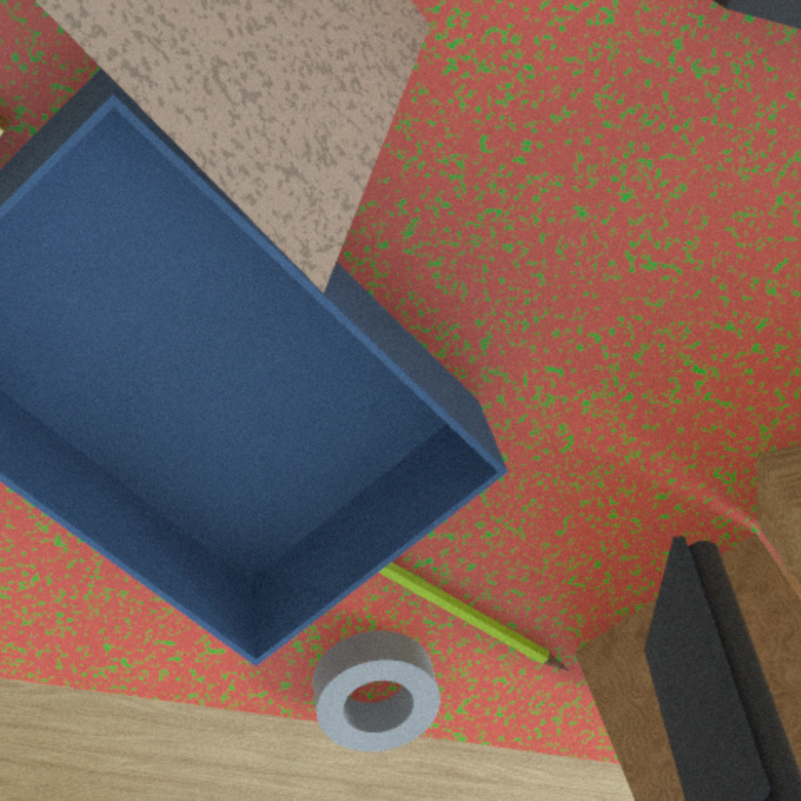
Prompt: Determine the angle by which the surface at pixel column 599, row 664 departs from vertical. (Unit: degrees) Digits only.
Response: 0

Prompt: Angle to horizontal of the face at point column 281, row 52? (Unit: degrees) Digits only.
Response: 61

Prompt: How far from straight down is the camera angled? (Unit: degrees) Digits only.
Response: 32

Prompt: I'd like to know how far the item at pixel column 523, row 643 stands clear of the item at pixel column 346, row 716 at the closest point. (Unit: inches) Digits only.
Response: 0.9

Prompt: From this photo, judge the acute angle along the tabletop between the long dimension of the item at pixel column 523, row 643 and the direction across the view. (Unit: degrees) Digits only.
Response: 40

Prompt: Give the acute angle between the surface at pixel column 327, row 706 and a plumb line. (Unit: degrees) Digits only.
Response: 89

